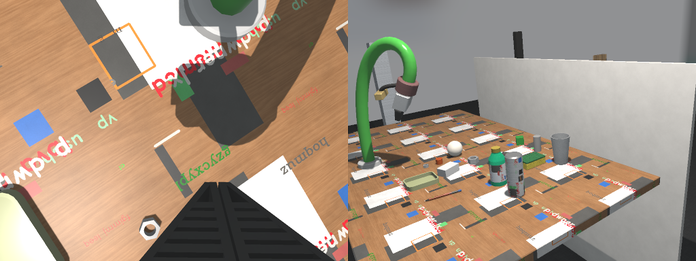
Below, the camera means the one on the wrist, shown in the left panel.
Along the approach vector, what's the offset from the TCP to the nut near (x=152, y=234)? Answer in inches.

5 in

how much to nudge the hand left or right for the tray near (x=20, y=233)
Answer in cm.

left 17 cm

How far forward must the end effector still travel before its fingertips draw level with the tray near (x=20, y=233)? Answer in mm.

114 mm

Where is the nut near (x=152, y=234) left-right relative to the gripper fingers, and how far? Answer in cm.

left 4 cm

